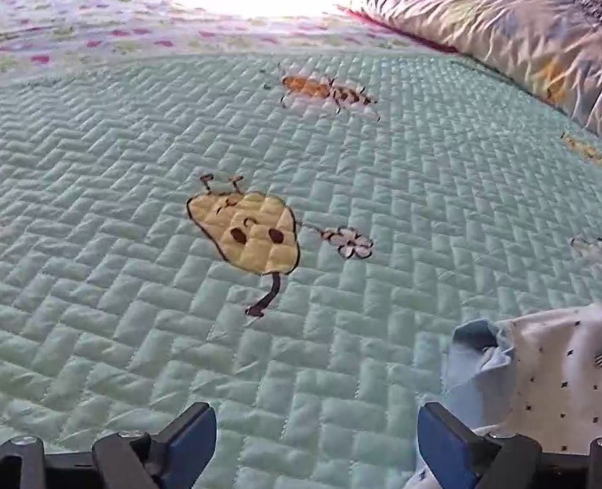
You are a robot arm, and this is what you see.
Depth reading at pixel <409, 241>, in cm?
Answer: 33 cm
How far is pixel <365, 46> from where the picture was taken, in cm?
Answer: 85 cm
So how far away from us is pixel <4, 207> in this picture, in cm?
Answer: 29 cm
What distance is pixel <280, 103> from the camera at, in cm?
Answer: 50 cm
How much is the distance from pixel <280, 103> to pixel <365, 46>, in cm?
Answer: 43 cm
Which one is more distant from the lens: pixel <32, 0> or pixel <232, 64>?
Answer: pixel <32, 0>
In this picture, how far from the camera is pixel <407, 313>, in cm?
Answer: 27 cm
